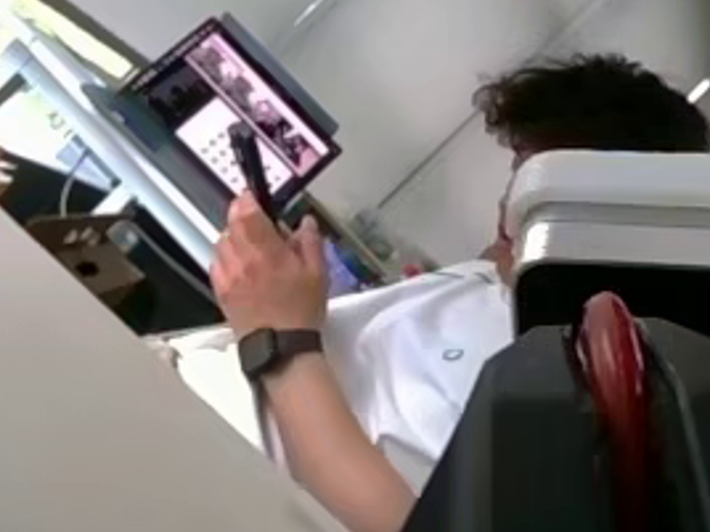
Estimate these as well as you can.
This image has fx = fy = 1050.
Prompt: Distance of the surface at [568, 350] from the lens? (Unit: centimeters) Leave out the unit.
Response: 8.3

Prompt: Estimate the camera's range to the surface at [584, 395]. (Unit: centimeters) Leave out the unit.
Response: 7.5

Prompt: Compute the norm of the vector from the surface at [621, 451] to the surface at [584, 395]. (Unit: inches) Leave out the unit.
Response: 0.2

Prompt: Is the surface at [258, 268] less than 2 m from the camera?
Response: Yes.

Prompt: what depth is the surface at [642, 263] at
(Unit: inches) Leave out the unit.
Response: 5.7

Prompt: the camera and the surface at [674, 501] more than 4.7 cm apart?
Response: Yes.

